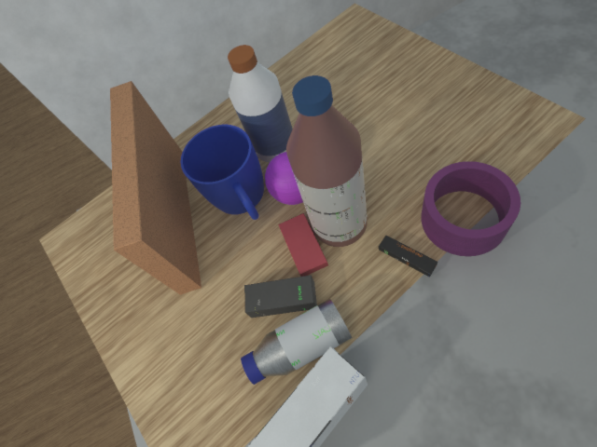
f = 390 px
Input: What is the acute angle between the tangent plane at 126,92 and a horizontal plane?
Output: About 1°
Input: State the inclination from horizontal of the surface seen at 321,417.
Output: About 0°
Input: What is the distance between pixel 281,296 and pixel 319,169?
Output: About 16.1 centimetres
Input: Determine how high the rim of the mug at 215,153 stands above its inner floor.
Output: About 8.3 centimetres
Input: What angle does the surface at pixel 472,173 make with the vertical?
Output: About 1°
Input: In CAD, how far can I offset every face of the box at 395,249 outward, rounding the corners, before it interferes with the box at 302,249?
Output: About 6.1 centimetres
